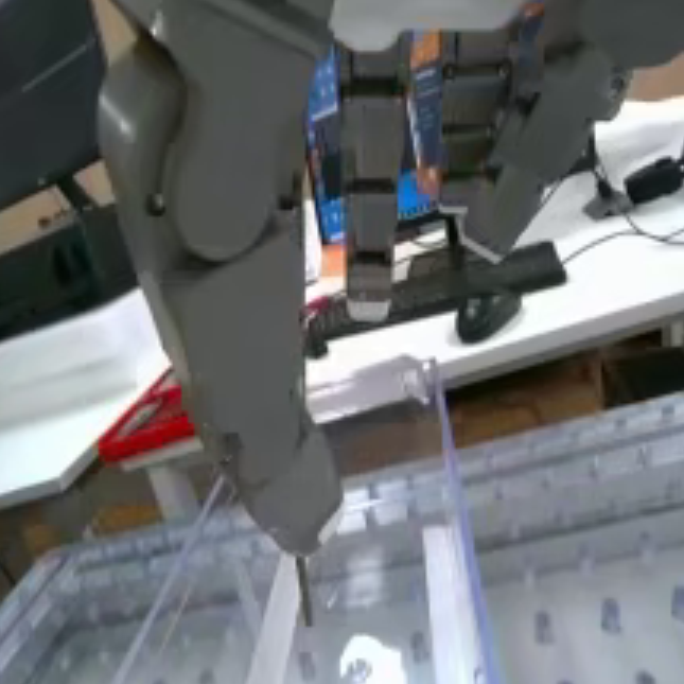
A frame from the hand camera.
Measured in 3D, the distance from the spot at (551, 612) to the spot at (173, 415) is 58.7 centimeters.
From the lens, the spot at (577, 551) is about 19.5 centimeters away.
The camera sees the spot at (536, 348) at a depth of 52.9 centimeters.
